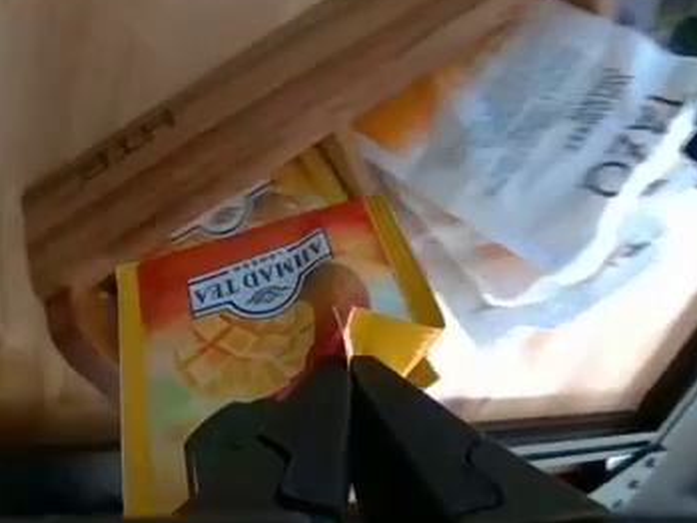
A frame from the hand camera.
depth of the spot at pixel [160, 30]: 172 mm
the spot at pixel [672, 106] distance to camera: 178 mm
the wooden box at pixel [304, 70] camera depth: 175 mm
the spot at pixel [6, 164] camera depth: 171 mm
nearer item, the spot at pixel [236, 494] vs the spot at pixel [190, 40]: the spot at pixel [236, 494]
